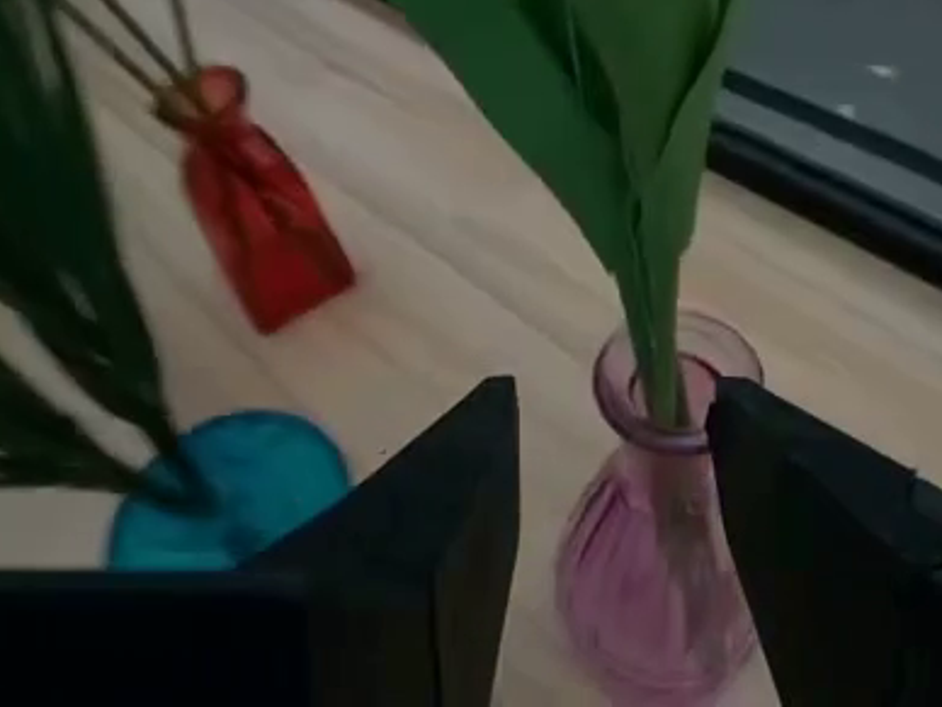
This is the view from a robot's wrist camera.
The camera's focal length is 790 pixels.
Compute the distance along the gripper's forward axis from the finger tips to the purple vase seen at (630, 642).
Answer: 97 mm more.
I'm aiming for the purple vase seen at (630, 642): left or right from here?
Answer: It's right for the purple vase seen at (630, 642).
